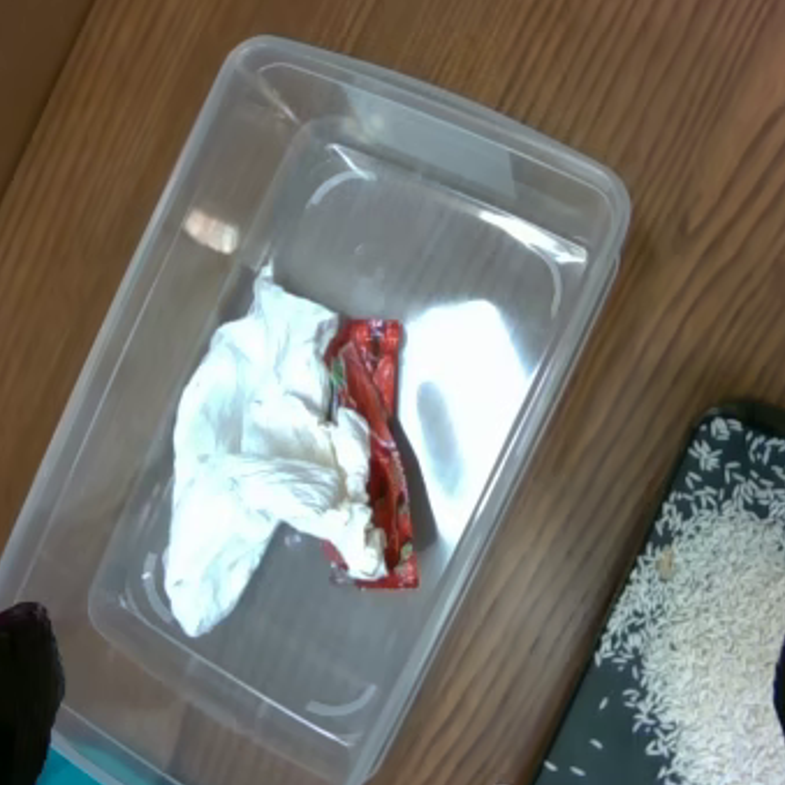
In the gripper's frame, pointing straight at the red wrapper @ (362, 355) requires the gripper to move down.
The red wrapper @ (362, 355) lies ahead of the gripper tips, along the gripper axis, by 28.5 cm.
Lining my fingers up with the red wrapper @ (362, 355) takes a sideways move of 2.9 cm to the left.
